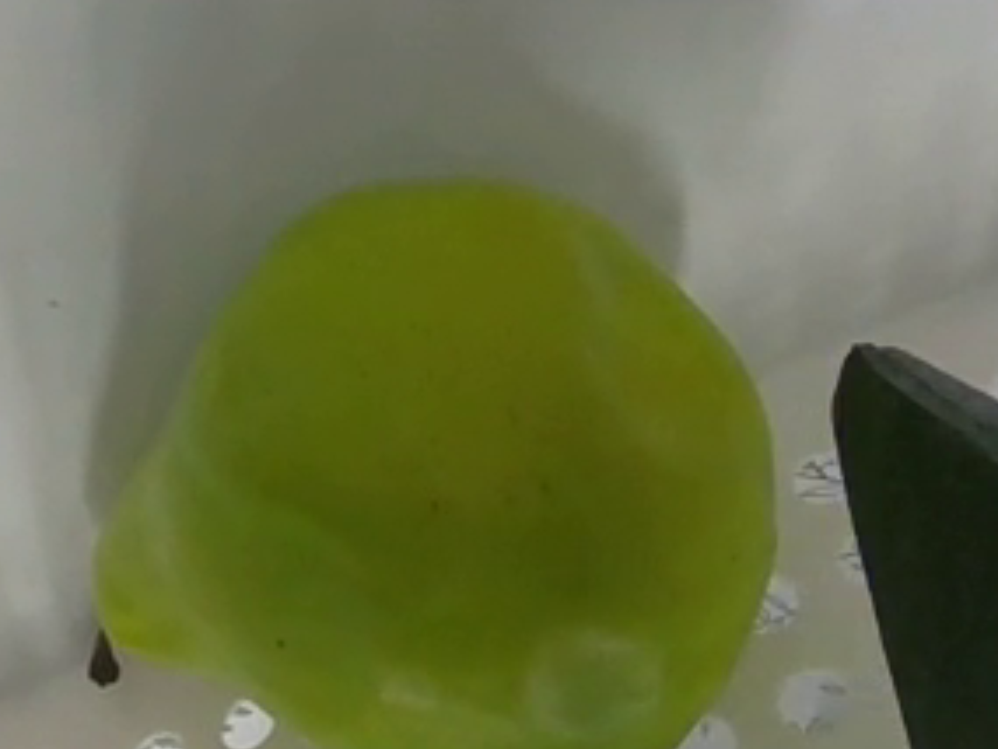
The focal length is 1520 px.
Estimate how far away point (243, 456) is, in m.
0.166
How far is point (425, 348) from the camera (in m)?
0.165
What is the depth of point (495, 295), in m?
0.168
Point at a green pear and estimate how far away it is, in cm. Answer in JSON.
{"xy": [435, 540], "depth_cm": 15.8}
